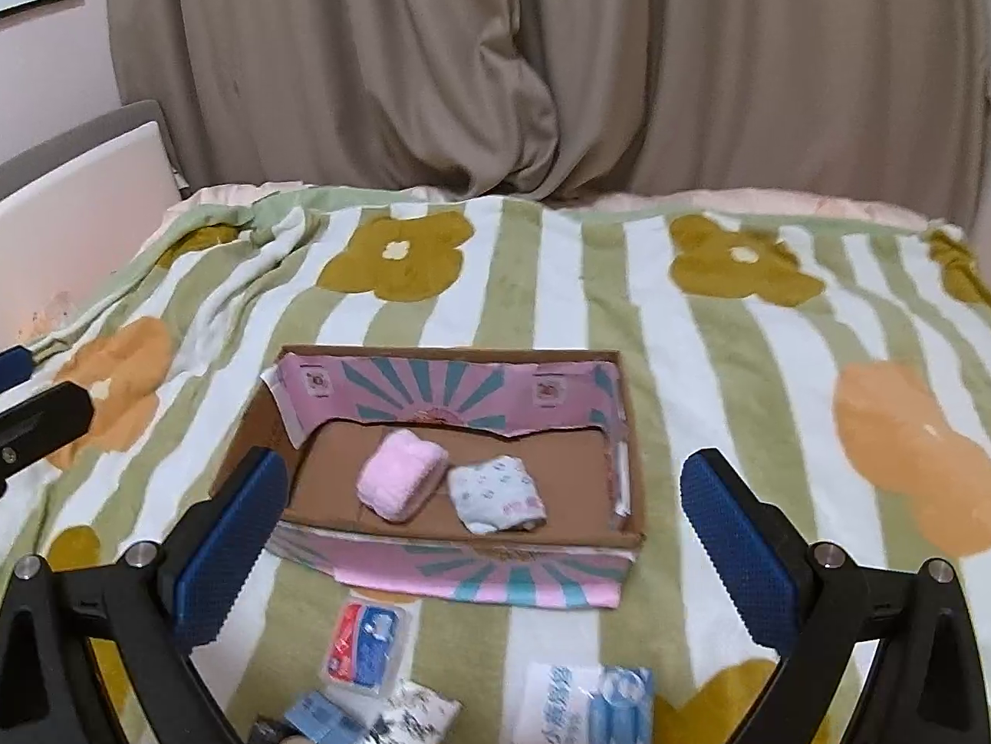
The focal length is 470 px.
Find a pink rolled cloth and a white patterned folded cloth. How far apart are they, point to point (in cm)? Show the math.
Pink rolled cloth: pixel (400, 476), depth ≈ 37.8 cm
White patterned folded cloth: pixel (496, 493), depth ≈ 35.7 cm
Difference in the image plane ≈ 8.0 cm
Depth difference = 37.8 - 35.7 = 2.1 cm
Distance = √(difference in the image plane² + depth difference²) = √(8.0² + 2.1²) = 8.3 cm
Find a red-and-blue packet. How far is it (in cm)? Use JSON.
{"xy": [363, 646], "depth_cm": 27.9}
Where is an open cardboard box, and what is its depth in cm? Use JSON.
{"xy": [442, 395], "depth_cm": 43.0}
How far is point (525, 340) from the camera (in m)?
0.574
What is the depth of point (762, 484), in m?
0.354
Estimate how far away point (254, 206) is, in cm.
89.9
